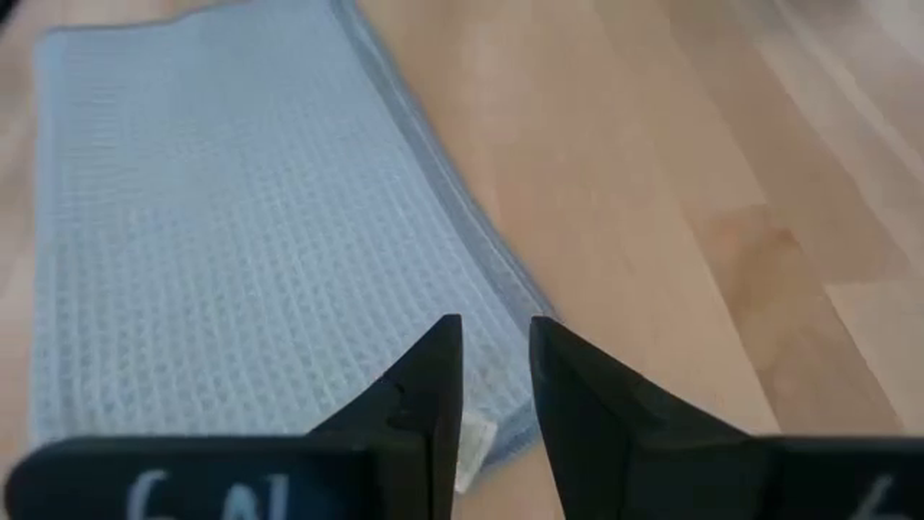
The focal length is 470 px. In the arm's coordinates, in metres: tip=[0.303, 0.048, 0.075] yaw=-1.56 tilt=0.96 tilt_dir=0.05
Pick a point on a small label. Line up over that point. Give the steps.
Small label: pixel (480, 431)
Spot straight below the gripper: (501, 433)
Gap right in the picture ≈ -0.008 m
Gap up in the picture ≈ 0.000 m
Picture right, in the arm's axes = (cos(yaw), sin(yaw)) = (cos(-1.56), sin(-1.56)) = (0.011, -1.000)
Picture up, in the arm's axes = (-sin(yaw), cos(yaw)) = (1.000, 0.011)
Move = gap right * picture right + gap up * picture up = -0.008 * (0.011, -1.000) + 0.000 * (1.000, 0.011) = (0.000, 0.008) m
Target = tip + move = (0.303, 0.048) + (0.000, 0.008) = (0.303, 0.056) m
Distance to move = sqrt(0.000^2 + 0.008^2) = 0.008 m
Already lined up (within 0.02 m)? 0.008 < 0.02, so yes
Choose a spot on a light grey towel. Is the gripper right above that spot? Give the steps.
Light grey towel: pixel (267, 237)
Spot straight below the gripper: (501, 433)
Gap right in the picture ≈ -0.111 m
Gap up in the picture ≈ 0.092 m
Picture right, in the arm's axes = (cos(yaw), sin(yaw)) = (cos(-1.56), sin(-1.56)) = (0.011, -1.000)
Picture up, in the arm's axes = (-sin(yaw), cos(yaw)) = (1.000, 0.011)
Move = gap right * picture right + gap up * picture up = -0.111 * (0.011, -1.000) + 0.092 * (1.000, 0.011) = (0.091, 0.112) m
Target = tip + move = (0.303, 0.048) + (0.091, 0.112) = (0.394, 0.160) m
Distance to move = sqrt(0.091^2 + 0.112^2) = 0.144 m
Lined up (within 0.02 m)? 0.144 >= 0.02, so no
